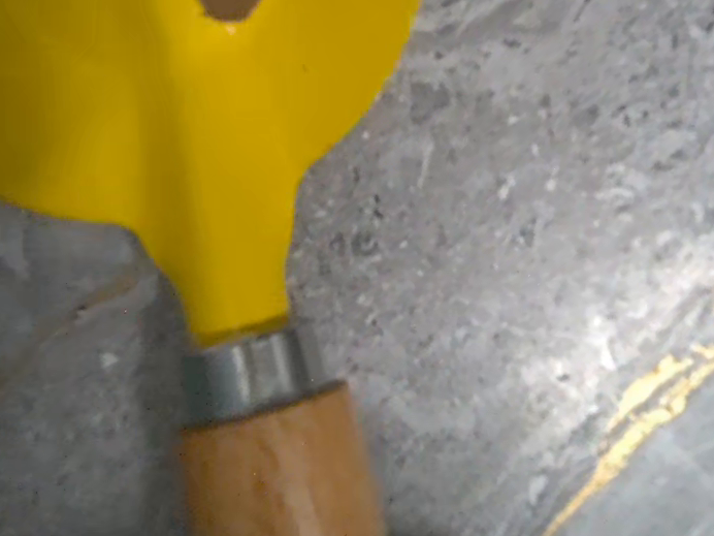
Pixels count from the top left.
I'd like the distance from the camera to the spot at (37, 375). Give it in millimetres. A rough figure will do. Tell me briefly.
From where the picture was taken, the spot at (37, 375) is about 97 mm away.
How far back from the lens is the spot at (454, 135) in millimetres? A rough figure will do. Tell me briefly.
In camera coordinates, the spot at (454, 135) has a depth of 94 mm.
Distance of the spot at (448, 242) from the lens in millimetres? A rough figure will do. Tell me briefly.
The spot at (448, 242) appears at a camera distance of 96 mm.
